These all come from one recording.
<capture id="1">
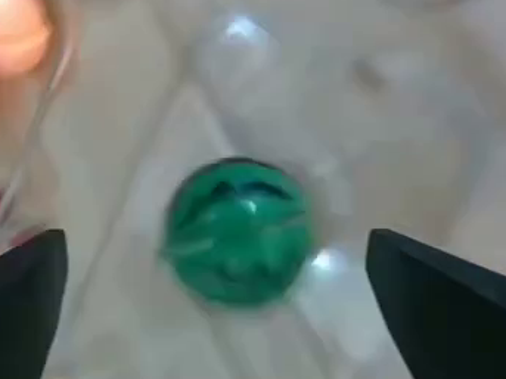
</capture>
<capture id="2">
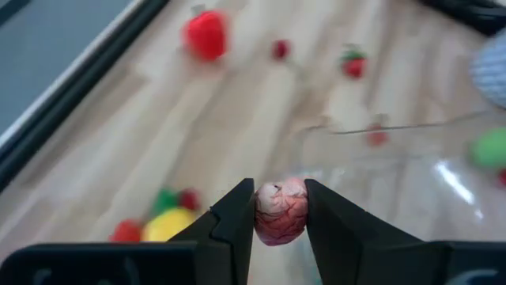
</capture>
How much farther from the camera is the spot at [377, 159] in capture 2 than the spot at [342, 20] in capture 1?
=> 11.8 centimetres
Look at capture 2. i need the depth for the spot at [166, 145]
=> 30.1 centimetres
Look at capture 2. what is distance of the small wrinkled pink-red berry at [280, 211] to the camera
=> 8.8 centimetres
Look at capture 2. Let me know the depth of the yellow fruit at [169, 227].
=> 23.3 centimetres
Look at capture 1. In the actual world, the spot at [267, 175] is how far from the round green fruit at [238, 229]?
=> 2.8 centimetres
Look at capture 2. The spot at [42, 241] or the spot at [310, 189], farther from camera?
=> The spot at [42, 241]
